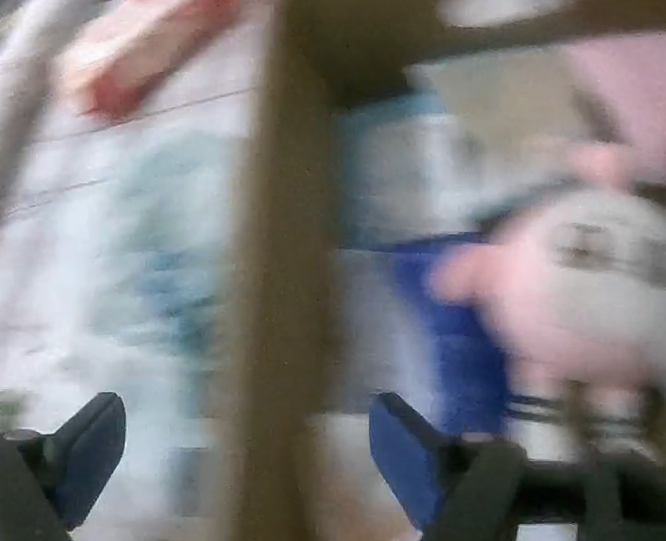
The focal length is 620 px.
From the spot at pixel x=523, y=73, how far is the spot at pixel x=318, y=412 in mm? Just the number.
=> 230
How far does the camera sit from the spot at pixel x=523, y=73 in mm? Just the number.
=> 350
At what distance from the camera does the spot at pixel x=0, y=311 appear in mm? Just the number.
=> 480
